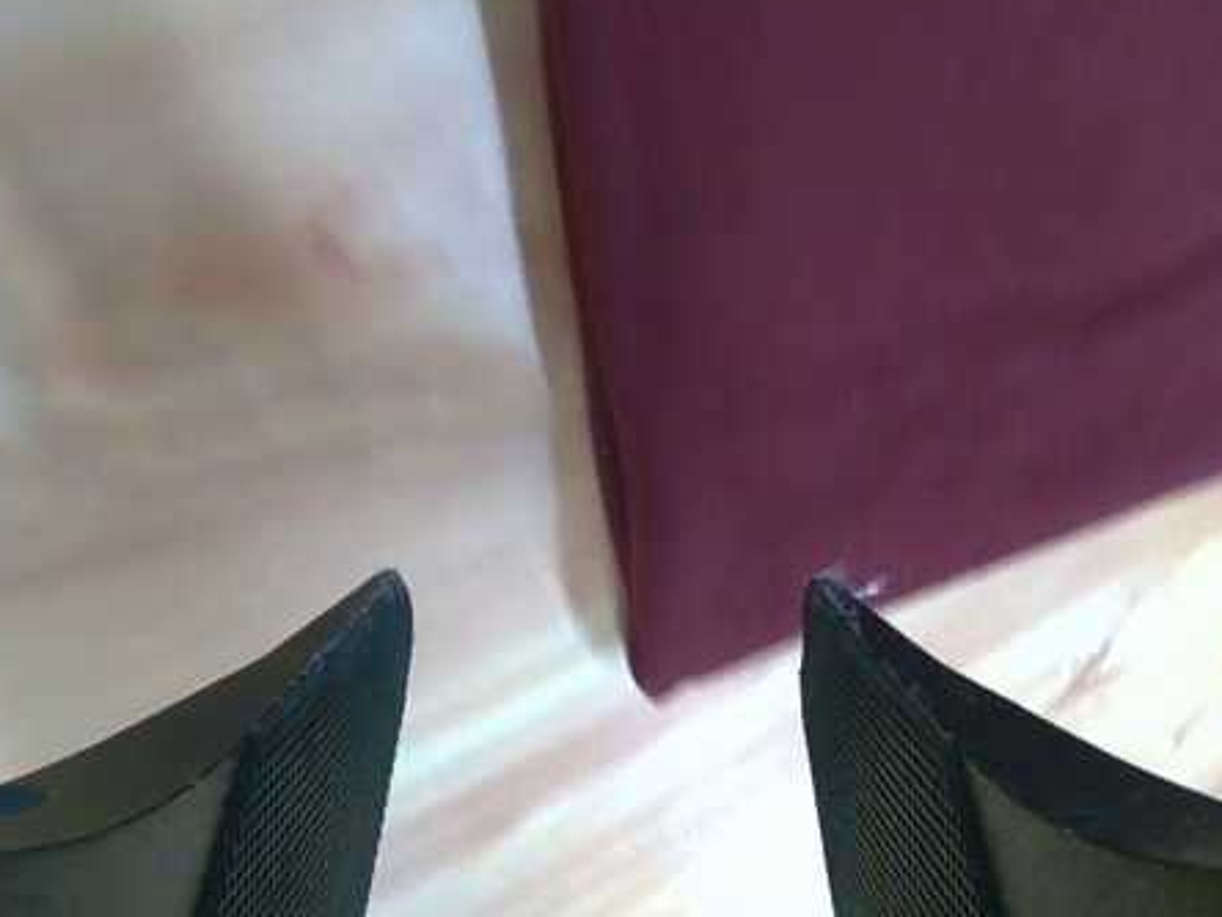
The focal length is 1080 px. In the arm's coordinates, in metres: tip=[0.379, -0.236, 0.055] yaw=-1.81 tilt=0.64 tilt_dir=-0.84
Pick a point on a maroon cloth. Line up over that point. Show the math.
Maroon cloth: pixel (1016, 136)
Spot straight below the gripper: (515, 512)
Error right in the picture ~ 0.091 m
Error up in the picture ~ 0.060 m
Picture right, in the arm's axes = (cos(yaw), sin(yaw)) = (cos(-1.81), sin(-1.81)) = (-0.237, -0.972)
Picture up, in the arm's axes = (-sin(yaw), cos(yaw)) = (0.972, -0.237)
Move = error right * picture right + error up * picture up = 0.091 * (-0.237, -0.972) + 0.060 * (0.972, -0.237) = (0.037, -0.103) m
Target = tip + move = (0.379, -0.236) + (0.037, -0.103) = (0.416, -0.339) m
Length of the move = sqrt(0.037**2 + (-0.103)**2) = 0.109 m
Already lined up (within 0.02 m)? 0.109 >= 0.02, so no
